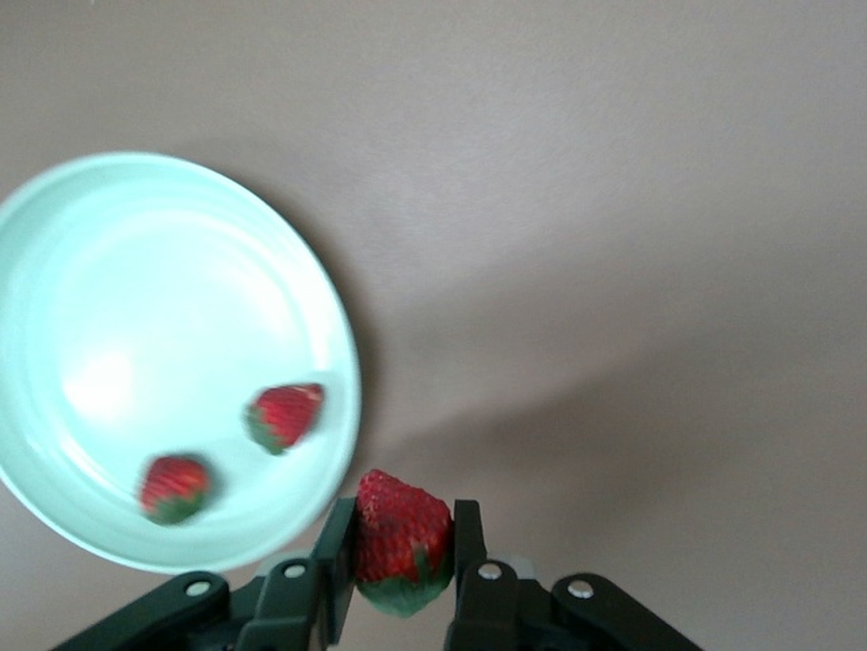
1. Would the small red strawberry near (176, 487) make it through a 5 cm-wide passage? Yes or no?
yes
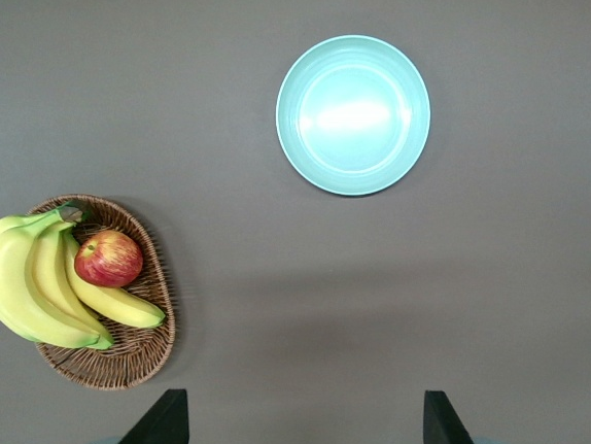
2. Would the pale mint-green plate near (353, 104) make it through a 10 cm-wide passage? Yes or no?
no
